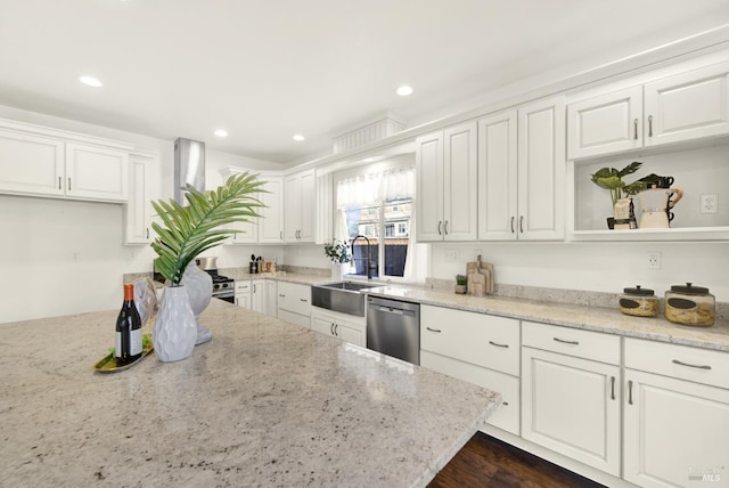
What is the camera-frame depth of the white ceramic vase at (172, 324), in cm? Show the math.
Edges: (175, 286), (175, 361)
True size across the view ≈ 27.1 cm
Size in the image = 361 - 286 = 75 px
Focal length ≈ 310 px
Distance from the camera = focal length · true size / size in the image = 310 · 27.1 / 75 = 112.0 cm
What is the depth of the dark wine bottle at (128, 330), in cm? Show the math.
Edges: (129, 283), (128, 364)
True size across the view ≈ 29.0 cm
Size in the image = √((129 - 128)² + (364 - 283)²) = 81 px
Distance from the camera = focal length · true size / size in the image = 310 · 29.0 / 81 = 111.0 cm
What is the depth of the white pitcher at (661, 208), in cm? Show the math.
Edges: (637, 196), (682, 196)
True size across the view ≈ 26.9 cm
Size in the image = 682 - 637 = 45 px
Distance from the camera = focal length · true size / size in the image = 310 · 26.9 / 45 = 185.3 cm
